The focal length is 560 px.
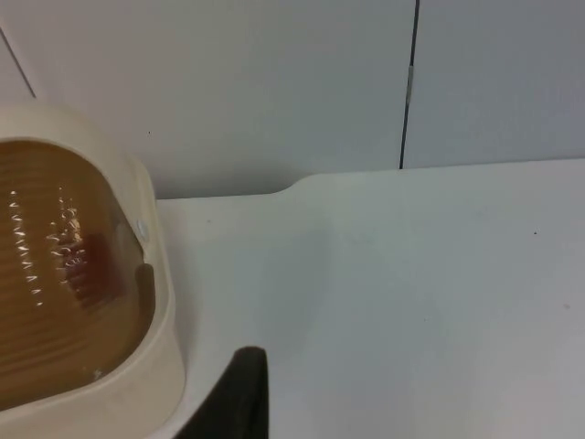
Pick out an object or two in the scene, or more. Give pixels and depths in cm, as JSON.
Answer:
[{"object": "lid", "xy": [55, 275], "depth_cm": 35.8}]

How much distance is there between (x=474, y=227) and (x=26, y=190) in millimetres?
445

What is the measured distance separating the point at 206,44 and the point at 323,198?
8.52 inches

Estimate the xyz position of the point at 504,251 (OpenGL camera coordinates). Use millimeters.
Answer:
(221, -17, -584)

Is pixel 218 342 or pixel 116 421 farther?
pixel 218 342

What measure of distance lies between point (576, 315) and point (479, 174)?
0.205 meters

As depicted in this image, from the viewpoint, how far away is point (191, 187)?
70.2 cm

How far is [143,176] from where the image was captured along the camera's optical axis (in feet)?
1.626

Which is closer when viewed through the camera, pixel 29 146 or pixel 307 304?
pixel 29 146

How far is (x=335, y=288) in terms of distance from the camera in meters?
0.569

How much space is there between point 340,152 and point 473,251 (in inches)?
7.47

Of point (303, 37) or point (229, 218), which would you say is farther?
point (229, 218)

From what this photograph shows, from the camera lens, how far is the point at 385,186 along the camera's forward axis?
662 millimetres

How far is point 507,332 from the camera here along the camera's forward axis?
0.522 metres

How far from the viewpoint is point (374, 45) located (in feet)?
1.808

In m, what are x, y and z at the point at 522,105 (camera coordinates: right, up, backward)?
(0.250, 0.141, -0.609)

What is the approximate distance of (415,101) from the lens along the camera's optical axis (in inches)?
23.71

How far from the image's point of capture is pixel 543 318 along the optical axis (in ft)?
1.732
